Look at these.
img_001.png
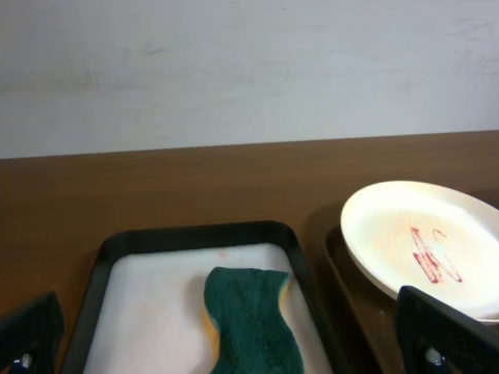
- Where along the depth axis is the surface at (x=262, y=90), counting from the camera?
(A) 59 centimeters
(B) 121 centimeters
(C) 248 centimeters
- (A)
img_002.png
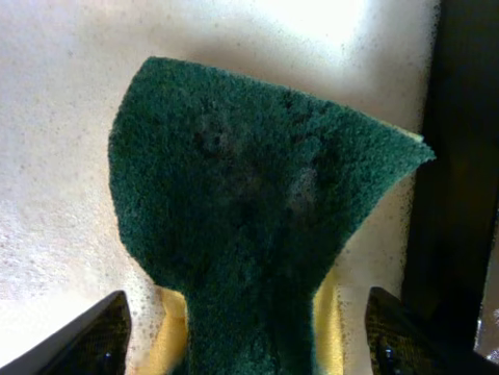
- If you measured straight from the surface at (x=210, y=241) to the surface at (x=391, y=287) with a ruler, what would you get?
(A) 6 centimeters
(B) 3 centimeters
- (A)
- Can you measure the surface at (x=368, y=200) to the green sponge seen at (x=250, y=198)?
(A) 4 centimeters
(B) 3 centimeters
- (B)
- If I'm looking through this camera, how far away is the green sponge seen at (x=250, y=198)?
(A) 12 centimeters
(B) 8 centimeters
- (B)
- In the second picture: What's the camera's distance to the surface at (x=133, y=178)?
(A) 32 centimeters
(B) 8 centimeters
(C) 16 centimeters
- (B)
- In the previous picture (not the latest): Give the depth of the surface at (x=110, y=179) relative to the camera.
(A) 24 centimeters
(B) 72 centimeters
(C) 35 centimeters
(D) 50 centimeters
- (D)
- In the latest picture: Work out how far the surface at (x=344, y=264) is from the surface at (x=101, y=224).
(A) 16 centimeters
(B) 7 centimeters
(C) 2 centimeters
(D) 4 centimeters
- (B)
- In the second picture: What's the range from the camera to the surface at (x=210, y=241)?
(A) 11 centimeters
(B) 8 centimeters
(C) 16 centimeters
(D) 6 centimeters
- (B)
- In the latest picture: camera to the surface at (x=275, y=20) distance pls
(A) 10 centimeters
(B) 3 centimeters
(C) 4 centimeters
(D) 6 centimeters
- (A)
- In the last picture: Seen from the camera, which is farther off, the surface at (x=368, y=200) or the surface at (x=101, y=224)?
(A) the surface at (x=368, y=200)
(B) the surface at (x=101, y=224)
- (B)
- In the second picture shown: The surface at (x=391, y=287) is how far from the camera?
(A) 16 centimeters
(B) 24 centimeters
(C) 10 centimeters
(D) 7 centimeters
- (C)
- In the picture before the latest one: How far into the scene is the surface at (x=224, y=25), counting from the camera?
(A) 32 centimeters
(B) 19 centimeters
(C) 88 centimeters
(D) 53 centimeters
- (D)
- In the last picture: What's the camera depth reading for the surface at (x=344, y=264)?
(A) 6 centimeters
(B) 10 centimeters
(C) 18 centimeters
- (B)
